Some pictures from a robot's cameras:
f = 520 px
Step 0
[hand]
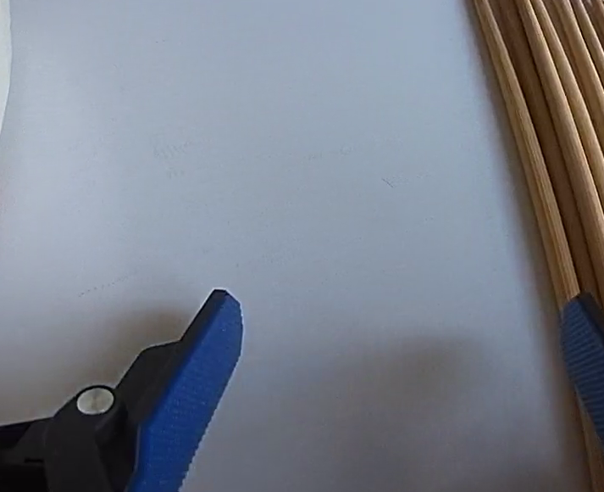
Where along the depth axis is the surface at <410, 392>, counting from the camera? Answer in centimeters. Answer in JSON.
{"answer_cm": 13.0}
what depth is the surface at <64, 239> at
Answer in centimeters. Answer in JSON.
{"answer_cm": 15.0}
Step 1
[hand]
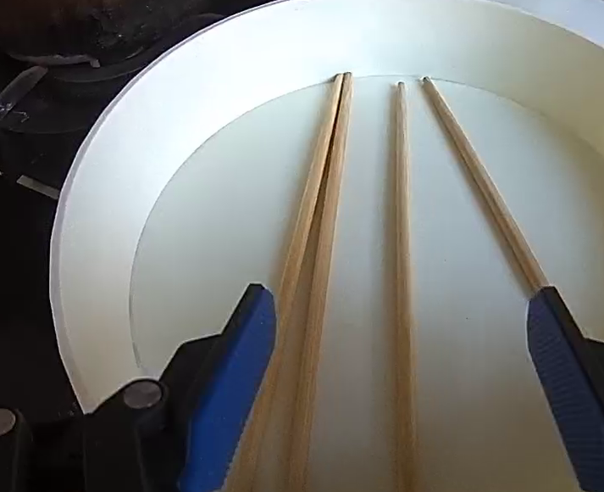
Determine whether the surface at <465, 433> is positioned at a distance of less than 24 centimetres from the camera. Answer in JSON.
{"answer": true}
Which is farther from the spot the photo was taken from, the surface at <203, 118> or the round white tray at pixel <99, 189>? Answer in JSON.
{"answer": "surface at <203, 118>"}
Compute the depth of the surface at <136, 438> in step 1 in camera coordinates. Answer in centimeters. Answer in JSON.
{"answer_cm": 7.5}
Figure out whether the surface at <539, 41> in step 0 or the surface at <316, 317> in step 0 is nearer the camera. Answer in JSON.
{"answer": "surface at <316, 317> in step 0"}
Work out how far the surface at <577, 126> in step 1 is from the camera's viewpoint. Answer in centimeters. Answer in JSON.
{"answer_cm": 26.6}
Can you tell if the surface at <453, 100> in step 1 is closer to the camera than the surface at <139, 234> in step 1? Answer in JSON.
{"answer": false}
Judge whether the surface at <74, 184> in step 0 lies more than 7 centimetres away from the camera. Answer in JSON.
{"answer": true}
